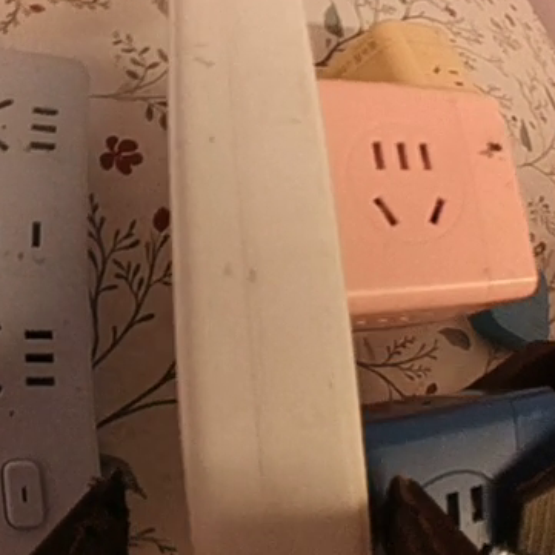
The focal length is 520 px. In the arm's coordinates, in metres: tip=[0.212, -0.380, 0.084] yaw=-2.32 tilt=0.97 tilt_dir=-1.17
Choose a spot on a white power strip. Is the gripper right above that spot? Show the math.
White power strip: at (269, 415)
Spot straight below the gripper: (256, 505)
Offset right in the picture ≈ -0.006 m (measured parallel to the ground, though from here the point appears right of the landing spot)
Offset up in the picture ≈ 0.017 m
Picture right, in the arm's axes = (cos(yaw), sin(yaw)) = (cos(-2.32), sin(-2.32)) = (-0.681, -0.732)
Picture up, in the arm's axes = (-sin(yaw), cos(yaw)) = (0.732, -0.681)
Move = offset right · picture right + offset up · picture up = -0.006 · (-0.681, -0.732) + 0.017 · (0.732, -0.681) = (0.017, -0.007) m
New position = tip + move = (0.212, -0.380) + (0.017, -0.007) = (0.229, -0.387) m
Distance to move = √(0.017² + (-0.007)²) = 0.018 m
Lined up (within 0.02 m)? 0.018 < 0.02, so yes
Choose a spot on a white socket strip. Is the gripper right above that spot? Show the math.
White socket strip: at (14, 309)
Spot straight below the gripper: (256, 505)
Offset right in the picture ≈ -0.046 m
Offset up in the picture ≈ 0.045 m
Picture right, in the arm's axes = (cos(yaw), sin(yaw)) = (cos(-2.32), sin(-2.32)) = (-0.681, -0.732)
Picture up, in the arm's axes = (-sin(yaw), cos(yaw)) = (0.732, -0.681)
Move = offset right · picture right + offset up · picture up = -0.046 · (-0.681, -0.732) + 0.045 · (0.732, -0.681) = (0.064, 0.003) m
New position = tip + move = (0.212, -0.380) + (0.064, 0.003) = (0.276, -0.377) m
Distance to move = √(0.064² + 0.003²) = 0.064 m
Lined up (within 0.02 m)? 0.064 ≥ 0.02, so no
